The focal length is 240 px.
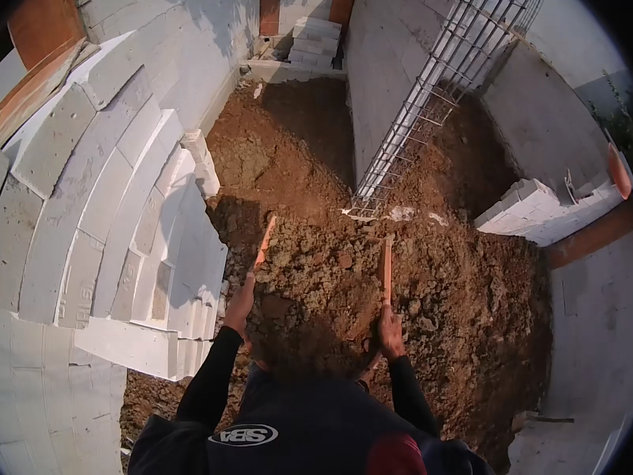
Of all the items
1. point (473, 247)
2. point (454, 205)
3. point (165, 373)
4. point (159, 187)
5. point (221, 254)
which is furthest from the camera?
point (454, 205)

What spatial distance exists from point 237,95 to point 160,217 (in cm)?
203.2

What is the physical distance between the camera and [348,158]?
181.7cm

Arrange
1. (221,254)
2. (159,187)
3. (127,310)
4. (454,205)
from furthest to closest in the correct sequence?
(454,205) > (221,254) > (159,187) > (127,310)

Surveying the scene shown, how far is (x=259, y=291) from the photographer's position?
0.56 m

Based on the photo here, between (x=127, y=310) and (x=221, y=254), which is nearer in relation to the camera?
(x=127, y=310)

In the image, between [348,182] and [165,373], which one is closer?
[165,373]

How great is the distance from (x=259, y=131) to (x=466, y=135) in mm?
2112

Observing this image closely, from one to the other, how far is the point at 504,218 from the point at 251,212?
182.5 cm

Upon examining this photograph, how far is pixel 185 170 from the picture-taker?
69.9cm

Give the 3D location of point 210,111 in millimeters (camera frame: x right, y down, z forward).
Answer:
(-903, -1125, 1783)

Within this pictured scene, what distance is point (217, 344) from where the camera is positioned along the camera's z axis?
0.44 meters

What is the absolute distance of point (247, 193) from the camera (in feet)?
5.13

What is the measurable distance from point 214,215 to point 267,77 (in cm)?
164.2

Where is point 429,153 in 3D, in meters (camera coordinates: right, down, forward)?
(1.007, -0.756, 1.906)

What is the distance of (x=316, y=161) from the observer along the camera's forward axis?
1.75 metres

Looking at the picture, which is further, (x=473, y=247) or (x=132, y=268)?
(x=473, y=247)

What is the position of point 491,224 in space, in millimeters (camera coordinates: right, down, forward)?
(1321, -114, 1481)

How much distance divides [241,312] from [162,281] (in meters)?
0.38

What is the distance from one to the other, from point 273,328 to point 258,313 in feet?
0.17

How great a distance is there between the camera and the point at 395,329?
51.8 centimetres

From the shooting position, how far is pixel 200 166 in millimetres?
1209

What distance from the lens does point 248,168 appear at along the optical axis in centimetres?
170.0
